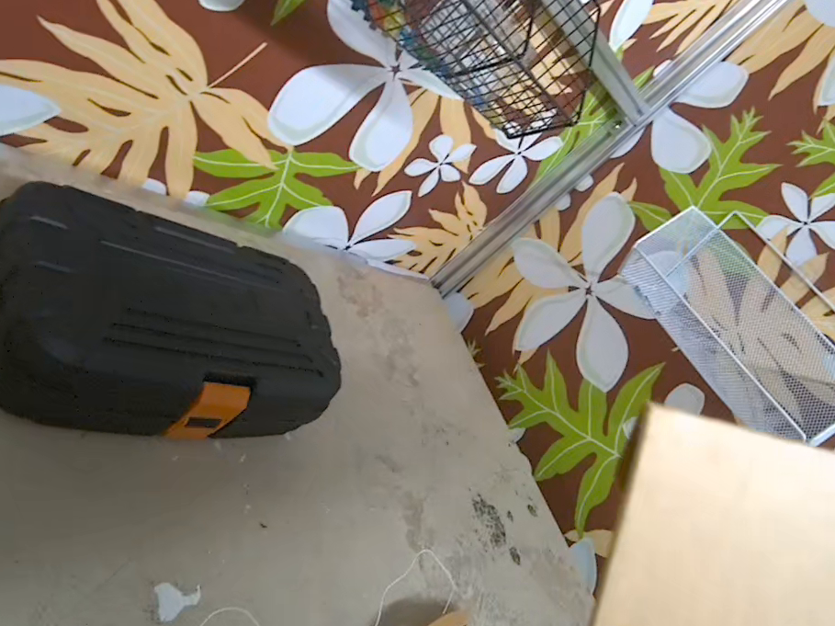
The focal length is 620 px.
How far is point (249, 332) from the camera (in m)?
0.443
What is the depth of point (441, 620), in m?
0.512
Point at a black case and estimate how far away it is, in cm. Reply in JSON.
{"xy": [154, 319], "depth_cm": 38.1}
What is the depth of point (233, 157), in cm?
61.4
